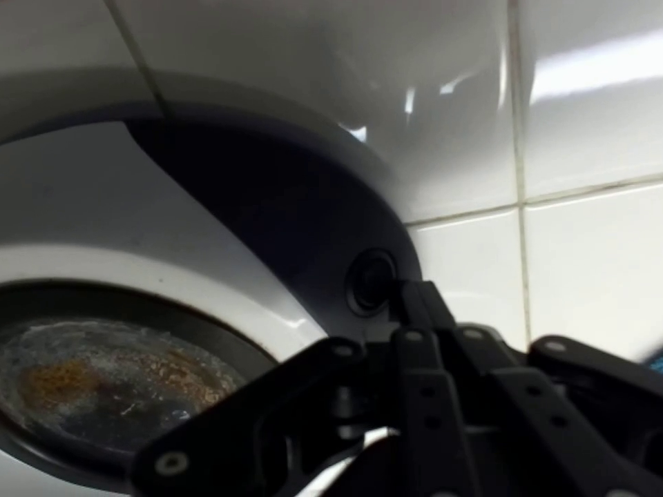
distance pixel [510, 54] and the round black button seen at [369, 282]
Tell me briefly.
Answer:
It's about 3.2 in.
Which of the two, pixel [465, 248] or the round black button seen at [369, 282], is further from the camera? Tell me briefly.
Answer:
That would be pixel [465, 248].
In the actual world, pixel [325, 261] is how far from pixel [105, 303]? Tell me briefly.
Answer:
Just about 2.7 in.
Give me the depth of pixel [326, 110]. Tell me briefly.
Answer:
About 6.6 in from the camera.
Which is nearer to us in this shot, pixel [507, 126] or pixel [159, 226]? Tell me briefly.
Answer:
It looks like pixel [159, 226] is nearer.
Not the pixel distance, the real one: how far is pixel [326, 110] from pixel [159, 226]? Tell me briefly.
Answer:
That's roughly 2.6 in.
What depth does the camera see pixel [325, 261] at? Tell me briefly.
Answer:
Roughly 6.3 in from the viewpoint.
